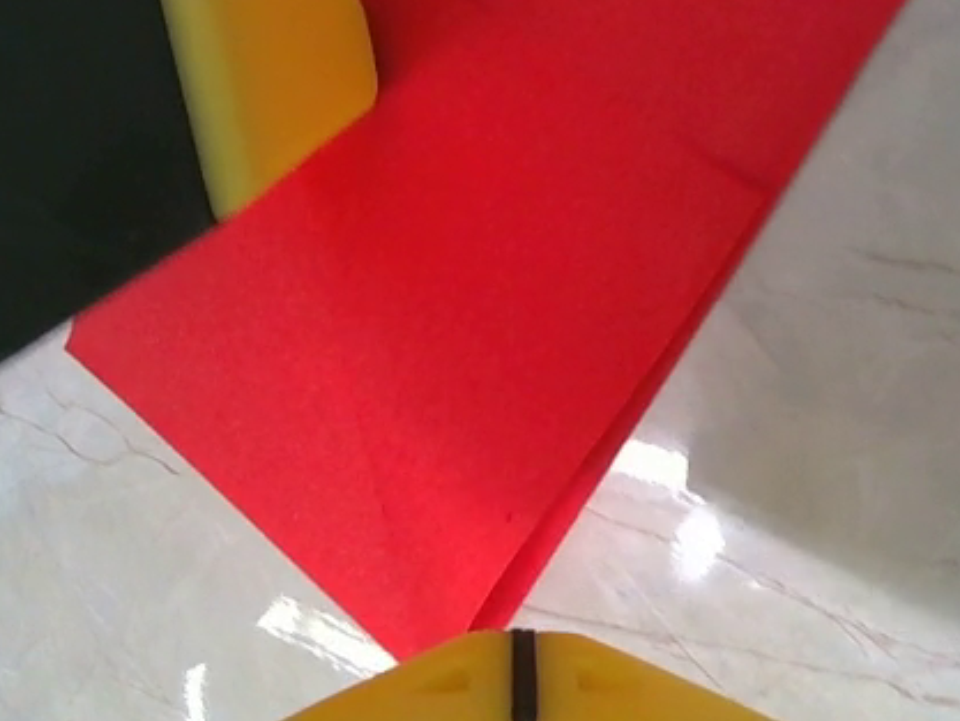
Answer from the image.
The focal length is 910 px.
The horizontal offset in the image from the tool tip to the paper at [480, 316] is 6 mm to the left.
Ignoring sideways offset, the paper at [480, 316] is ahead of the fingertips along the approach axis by 43 mm.
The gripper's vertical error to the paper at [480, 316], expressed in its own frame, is 22 mm up.
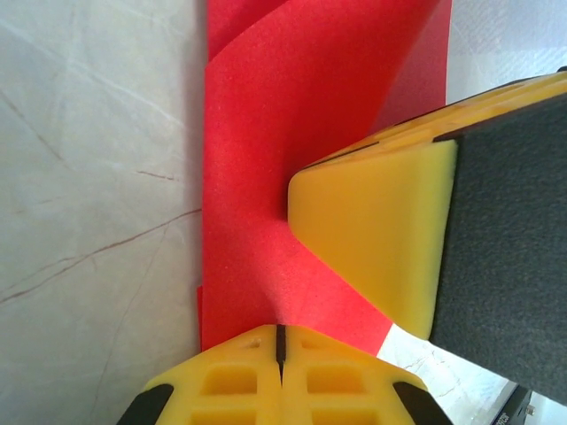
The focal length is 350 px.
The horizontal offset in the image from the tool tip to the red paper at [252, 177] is 6 mm to the left.
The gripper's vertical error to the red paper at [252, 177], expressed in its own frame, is 46 mm up.
